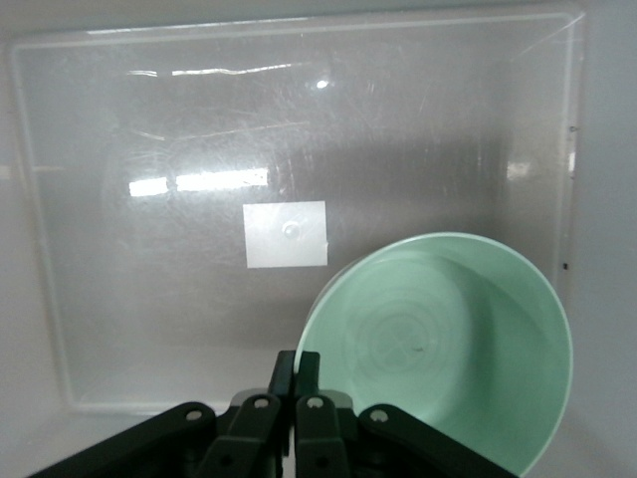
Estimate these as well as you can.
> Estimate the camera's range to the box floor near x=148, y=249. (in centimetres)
21.6
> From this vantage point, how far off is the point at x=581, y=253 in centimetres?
20.7
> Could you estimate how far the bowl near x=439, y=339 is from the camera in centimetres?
20.2
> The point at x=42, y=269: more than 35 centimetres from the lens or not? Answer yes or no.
no
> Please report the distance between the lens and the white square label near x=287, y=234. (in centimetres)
21.2
